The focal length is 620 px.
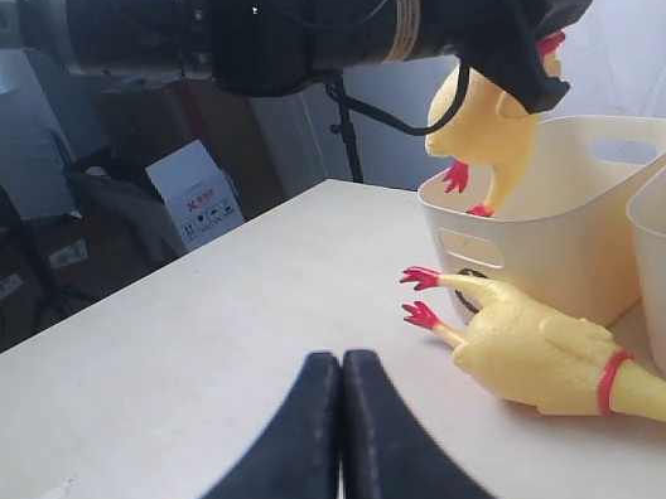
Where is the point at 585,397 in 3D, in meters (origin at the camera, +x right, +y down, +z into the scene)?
(0.185, 0.108, 0.460)

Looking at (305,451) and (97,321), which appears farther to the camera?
(97,321)

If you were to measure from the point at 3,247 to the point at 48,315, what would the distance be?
0.920 ft

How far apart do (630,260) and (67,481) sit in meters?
0.548

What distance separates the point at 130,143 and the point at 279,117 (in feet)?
2.364

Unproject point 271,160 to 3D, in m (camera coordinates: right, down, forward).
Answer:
(-0.230, -0.335, 2.327)

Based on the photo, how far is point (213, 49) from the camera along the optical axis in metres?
0.312

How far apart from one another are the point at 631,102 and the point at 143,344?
0.721 m

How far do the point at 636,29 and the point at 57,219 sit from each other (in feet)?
6.938

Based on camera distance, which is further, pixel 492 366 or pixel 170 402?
pixel 170 402

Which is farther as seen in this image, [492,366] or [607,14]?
[607,14]

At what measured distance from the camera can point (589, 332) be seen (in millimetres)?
472

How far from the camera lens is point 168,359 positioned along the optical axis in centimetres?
75.0

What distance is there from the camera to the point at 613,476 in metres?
0.439

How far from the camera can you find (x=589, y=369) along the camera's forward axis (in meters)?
0.459

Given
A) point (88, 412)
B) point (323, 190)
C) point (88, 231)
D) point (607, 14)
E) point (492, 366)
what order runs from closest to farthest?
point (492, 366), point (88, 412), point (607, 14), point (323, 190), point (88, 231)

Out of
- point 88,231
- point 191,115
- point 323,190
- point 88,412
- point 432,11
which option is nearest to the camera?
point 432,11

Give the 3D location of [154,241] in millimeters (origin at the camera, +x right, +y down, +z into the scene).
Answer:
(-643, -30, 2253)

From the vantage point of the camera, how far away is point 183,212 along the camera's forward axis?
6.600 feet

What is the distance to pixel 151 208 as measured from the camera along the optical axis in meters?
2.055

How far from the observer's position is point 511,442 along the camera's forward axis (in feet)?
1.607

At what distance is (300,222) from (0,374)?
1.556ft

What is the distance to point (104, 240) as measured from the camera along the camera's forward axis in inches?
95.36
